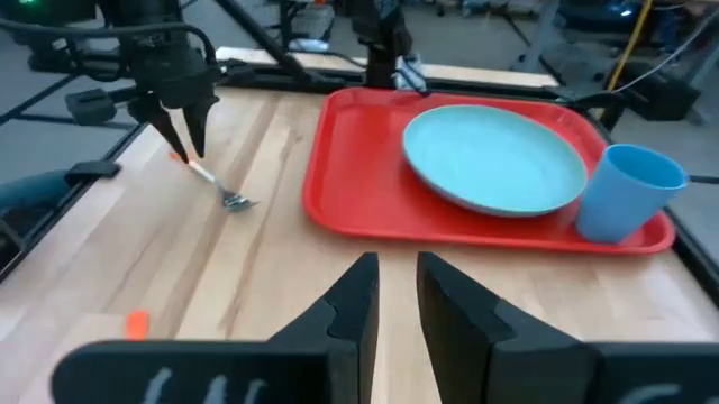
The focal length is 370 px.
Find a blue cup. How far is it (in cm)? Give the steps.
Location: (633, 196)
Edges: (607, 242), (653, 151)
Span in pixels = √((653 − 607)² + (242 − 151)²) = 102 px
Physical span ≈ 10.9 cm
Depth = focal length × physical span / span in pixels = 370 × 10.9 / 102 = 39.5 cm
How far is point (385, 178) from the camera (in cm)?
49.1
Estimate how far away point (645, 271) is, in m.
0.406
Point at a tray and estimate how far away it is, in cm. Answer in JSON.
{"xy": [367, 198], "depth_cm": 46.0}
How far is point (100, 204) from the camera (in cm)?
42.0
